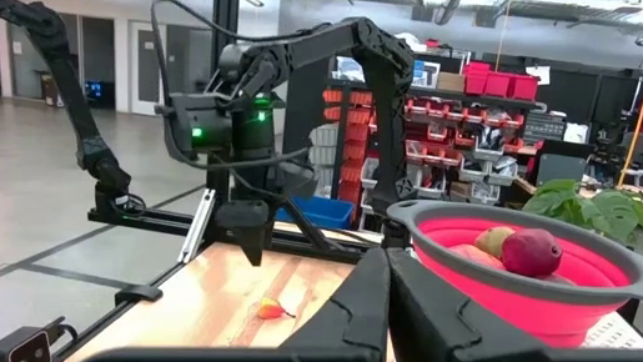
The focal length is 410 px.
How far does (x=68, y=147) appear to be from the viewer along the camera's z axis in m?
5.44

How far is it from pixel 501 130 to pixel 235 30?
2.02m

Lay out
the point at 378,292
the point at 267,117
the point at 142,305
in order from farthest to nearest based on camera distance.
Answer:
the point at 142,305
the point at 267,117
the point at 378,292

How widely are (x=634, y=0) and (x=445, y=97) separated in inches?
146.24

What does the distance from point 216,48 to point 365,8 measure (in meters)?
4.94

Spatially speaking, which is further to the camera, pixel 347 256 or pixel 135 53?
pixel 135 53

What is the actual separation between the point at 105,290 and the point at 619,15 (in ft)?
18.96

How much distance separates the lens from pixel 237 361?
0.112 feet

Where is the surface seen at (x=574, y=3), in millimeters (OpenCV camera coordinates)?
(2921, -2050, 4507)

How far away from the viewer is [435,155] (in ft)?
8.07

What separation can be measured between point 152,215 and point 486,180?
6.373 ft

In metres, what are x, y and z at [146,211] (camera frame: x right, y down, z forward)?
(-0.377, 0.067, 0.889)

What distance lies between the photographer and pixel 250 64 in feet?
1.55

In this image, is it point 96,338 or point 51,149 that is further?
point 51,149

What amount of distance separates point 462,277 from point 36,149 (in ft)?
20.21

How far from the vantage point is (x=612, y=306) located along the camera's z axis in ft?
0.87

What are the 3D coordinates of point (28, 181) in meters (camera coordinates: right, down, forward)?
(-2.814, 0.010, 4.001)

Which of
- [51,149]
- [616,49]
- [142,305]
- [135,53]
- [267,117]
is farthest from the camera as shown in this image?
[135,53]

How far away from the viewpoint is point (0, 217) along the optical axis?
3.07 meters

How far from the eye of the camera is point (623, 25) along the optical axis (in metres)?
4.54

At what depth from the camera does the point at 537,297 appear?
0.26 meters

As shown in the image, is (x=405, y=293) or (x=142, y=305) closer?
(x=405, y=293)

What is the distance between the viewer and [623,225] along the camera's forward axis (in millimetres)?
551
